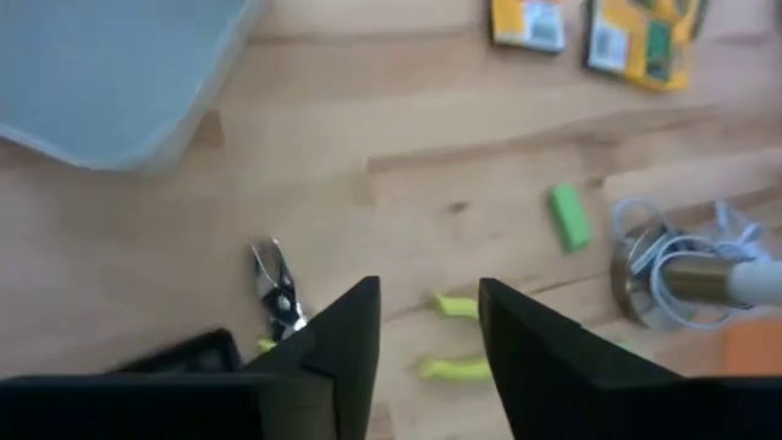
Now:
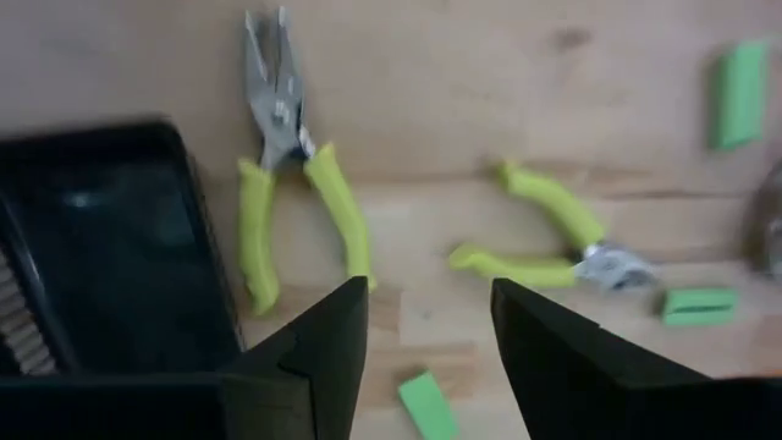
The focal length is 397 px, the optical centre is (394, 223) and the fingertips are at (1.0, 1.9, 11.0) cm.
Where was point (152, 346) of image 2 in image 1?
out of view
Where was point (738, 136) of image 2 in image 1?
[580, 239]
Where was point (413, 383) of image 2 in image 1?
out of view
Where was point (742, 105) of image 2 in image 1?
[573, 221]
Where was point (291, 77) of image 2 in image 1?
[285, 275]
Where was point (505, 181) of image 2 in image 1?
[440, 306]
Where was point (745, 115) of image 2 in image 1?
[578, 225]
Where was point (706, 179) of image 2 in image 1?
[573, 270]
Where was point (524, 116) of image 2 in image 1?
[440, 261]
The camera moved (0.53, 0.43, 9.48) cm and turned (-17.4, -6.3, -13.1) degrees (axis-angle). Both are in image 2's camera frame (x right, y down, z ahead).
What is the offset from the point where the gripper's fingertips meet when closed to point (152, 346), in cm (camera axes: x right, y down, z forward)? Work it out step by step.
In image 1: out of view, so can't triangulate
Depth ≈ 20.5 cm
Right of the camera ≈ -12.7 cm
Down from the camera ≈ 6.4 cm
From the fingertips = (right, down, depth) - fingertips = (-12.7, 6.4, 20.5) - (1.0, 1.9, 11.0) = (-13.7, 4.5, 9.5) cm
Is that point where the fingertips would close? no
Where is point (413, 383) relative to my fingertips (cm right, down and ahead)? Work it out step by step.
In image 1: out of view, so can't triangulate
Depth ≈ 23.2 cm
Right of the camera = (x - centre x) * depth / focal length = (413 - 394) * 23.2 / 397 = 1.1 cm
Down from the camera = (y - centre y) * depth / focal length = (383 - 223) * 23.2 / 397 = 9.4 cm
From the fingertips = (right, down, depth) - fingertips = (1.1, 9.4, 23.2) - (1.0, 1.9, 11.0) = (0.1, 7.5, 12.2) cm
Is that point where the fingertips would close? no
